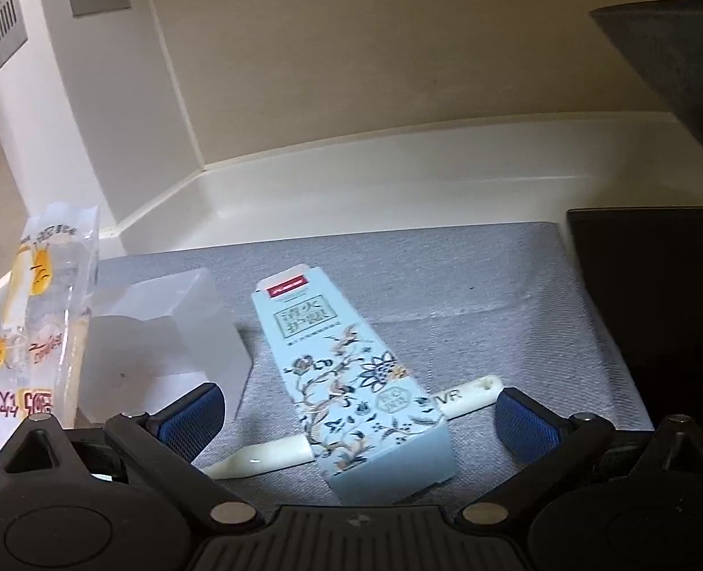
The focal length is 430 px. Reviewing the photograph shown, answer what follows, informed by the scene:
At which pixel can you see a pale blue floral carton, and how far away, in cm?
[353,380], 13.4 cm

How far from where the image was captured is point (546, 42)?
11.38 inches

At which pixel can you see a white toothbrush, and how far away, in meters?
(273, 456), 0.154 meters

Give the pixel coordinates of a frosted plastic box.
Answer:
(164, 346)

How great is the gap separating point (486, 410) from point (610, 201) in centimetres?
23.1

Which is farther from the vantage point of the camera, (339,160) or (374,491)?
(339,160)

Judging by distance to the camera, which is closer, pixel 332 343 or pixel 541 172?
pixel 332 343

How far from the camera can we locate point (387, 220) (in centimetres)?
35.6

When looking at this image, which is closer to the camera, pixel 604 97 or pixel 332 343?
pixel 332 343

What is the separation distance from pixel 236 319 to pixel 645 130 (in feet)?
1.152

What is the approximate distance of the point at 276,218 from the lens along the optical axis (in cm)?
41.8

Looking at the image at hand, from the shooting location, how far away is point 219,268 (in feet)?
0.964

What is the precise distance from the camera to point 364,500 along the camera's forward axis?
0.115 meters

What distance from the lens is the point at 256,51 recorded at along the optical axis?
364mm

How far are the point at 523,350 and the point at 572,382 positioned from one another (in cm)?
2.9

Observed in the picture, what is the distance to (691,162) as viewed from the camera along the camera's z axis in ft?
0.895

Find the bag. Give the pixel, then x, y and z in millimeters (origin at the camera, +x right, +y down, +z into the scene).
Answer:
(41, 329), at (-140, 19, 155)

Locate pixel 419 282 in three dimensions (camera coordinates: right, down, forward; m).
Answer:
(0.036, -0.002, 0.229)

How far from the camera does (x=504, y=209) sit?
0.317m

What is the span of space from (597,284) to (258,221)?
0.322 metres

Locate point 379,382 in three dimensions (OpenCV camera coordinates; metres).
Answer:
(0.009, 0.030, 0.130)
